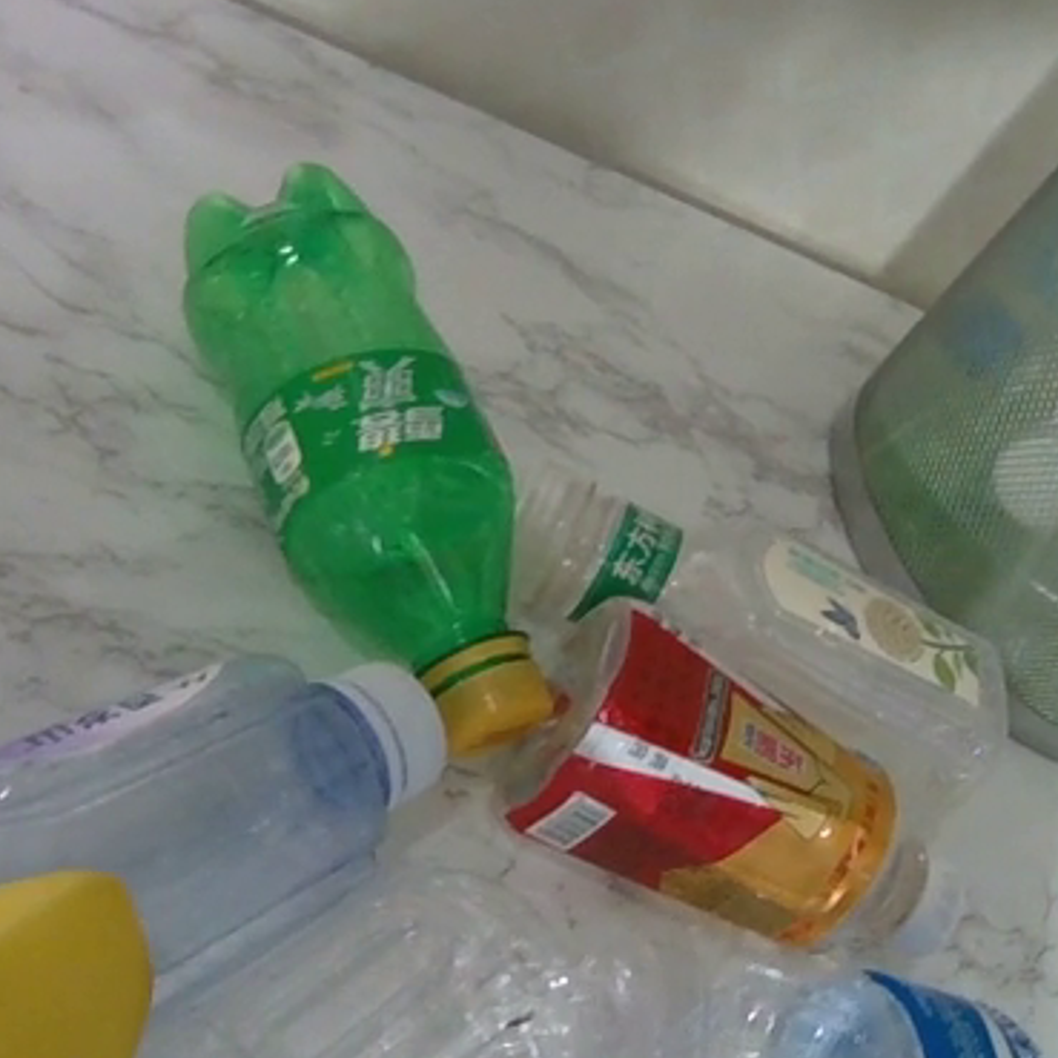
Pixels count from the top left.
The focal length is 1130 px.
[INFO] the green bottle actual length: 15 centimeters
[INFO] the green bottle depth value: 26 centimeters
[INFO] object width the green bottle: 6 centimeters
